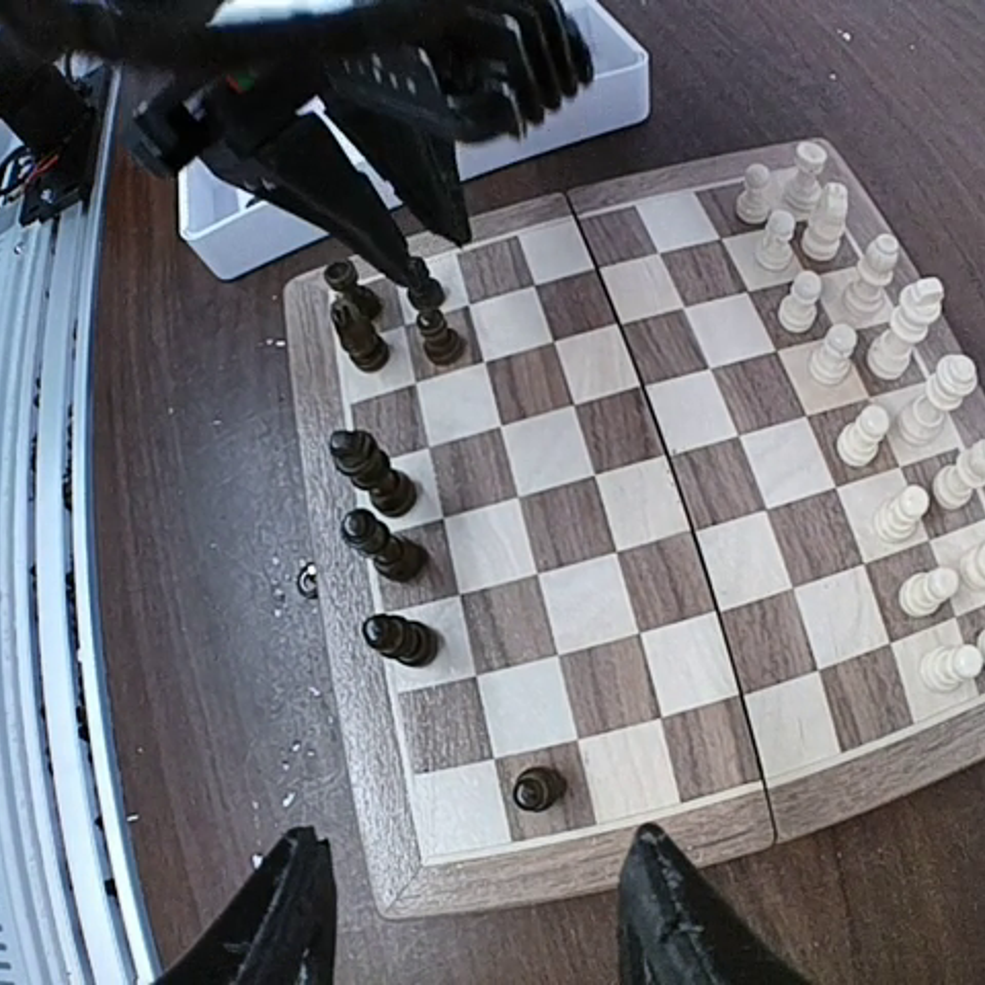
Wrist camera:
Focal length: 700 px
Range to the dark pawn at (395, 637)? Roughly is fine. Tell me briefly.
It's 22 centimetres away.
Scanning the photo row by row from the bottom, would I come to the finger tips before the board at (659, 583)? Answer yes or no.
Yes.
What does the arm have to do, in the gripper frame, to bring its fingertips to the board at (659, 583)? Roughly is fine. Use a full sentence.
Go 7 centimetres to the right, 4 centimetres down and 14 centimetres forward.
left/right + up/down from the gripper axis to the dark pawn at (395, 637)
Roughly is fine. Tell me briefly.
Go 2 centimetres to the left and 4 centimetres down.
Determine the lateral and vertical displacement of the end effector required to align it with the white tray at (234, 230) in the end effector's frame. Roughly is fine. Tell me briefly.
Jog 12 centimetres to the left and 8 centimetres up.
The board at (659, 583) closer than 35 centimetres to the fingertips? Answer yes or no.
yes
